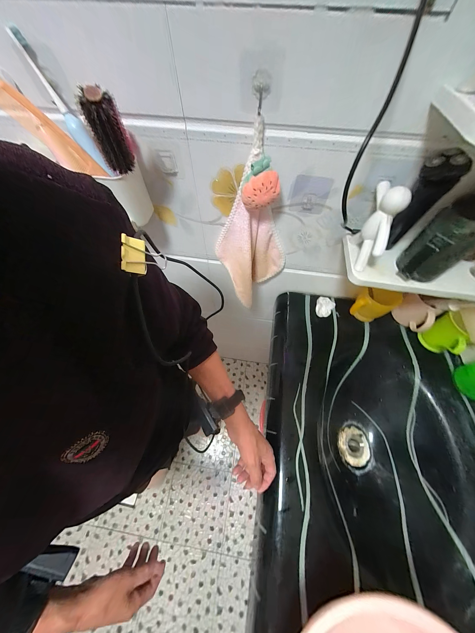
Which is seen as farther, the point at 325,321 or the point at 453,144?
the point at 325,321

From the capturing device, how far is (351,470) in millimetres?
532

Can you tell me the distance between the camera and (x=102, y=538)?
0.924m

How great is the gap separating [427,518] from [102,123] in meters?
0.895

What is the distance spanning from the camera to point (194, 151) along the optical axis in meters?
0.357

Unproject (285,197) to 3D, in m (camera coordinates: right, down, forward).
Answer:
(0.095, -0.233, 0.401)

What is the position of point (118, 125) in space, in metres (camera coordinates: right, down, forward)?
(-0.156, -0.251, 0.268)

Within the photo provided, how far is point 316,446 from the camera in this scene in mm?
508

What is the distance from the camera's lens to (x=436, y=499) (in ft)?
1.433

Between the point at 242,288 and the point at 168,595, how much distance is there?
1308 mm

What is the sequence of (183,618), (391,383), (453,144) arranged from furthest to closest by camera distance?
(183,618) > (391,383) > (453,144)

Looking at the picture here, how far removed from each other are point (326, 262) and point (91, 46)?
584 mm

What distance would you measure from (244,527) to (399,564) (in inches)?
32.02

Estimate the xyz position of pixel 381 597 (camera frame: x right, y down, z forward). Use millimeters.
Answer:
(194, 377, 275)

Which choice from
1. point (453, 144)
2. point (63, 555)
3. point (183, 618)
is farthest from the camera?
point (183, 618)

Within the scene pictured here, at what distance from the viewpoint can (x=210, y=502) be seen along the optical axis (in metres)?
1.006

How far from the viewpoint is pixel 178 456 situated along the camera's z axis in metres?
1.082

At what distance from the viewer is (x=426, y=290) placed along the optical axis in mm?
377

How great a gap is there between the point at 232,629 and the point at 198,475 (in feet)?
1.700

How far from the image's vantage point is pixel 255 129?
309 millimetres

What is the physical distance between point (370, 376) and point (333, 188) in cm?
50.1

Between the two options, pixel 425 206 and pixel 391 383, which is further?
pixel 391 383

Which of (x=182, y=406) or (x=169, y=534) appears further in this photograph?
(x=169, y=534)
